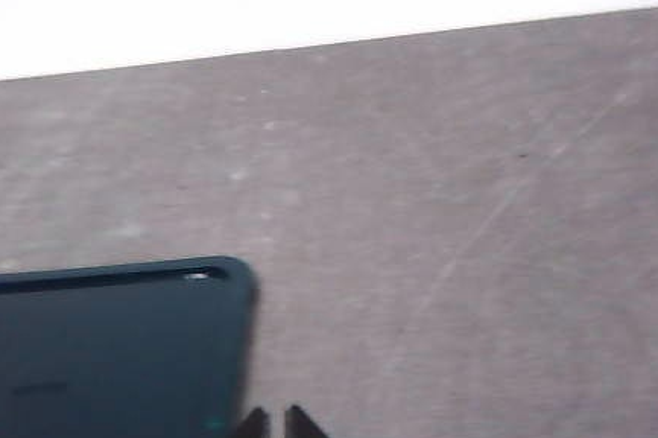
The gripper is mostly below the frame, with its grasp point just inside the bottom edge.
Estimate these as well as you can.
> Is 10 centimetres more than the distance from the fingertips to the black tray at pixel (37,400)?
No
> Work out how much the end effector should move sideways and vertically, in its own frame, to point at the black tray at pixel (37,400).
Left: 10.5 centimetres, down: 9.5 centimetres
